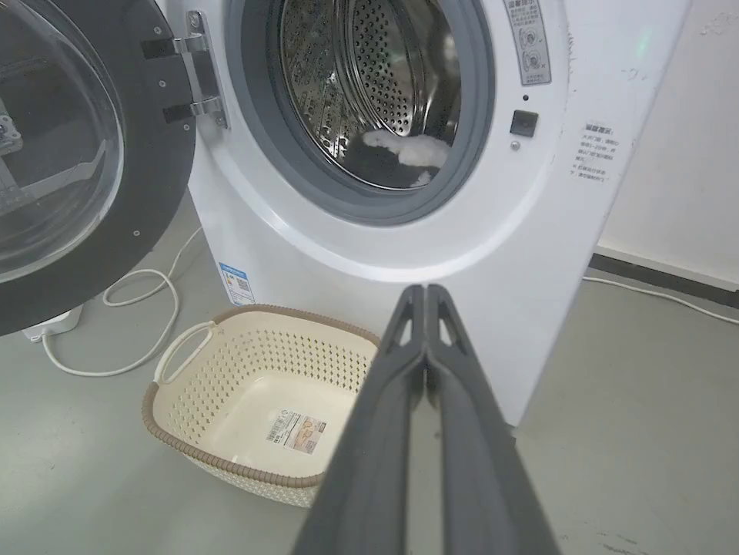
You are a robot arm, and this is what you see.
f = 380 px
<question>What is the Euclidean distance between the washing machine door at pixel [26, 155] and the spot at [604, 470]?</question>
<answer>About 82.1 cm.</answer>
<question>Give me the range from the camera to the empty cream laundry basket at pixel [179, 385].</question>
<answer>About 57.0 cm.</answer>
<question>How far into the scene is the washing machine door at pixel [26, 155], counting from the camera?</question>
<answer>About 37.5 cm.</answer>
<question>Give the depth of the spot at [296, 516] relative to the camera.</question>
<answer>About 53.5 cm.</answer>
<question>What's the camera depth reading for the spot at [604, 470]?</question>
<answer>About 54.5 cm.</answer>
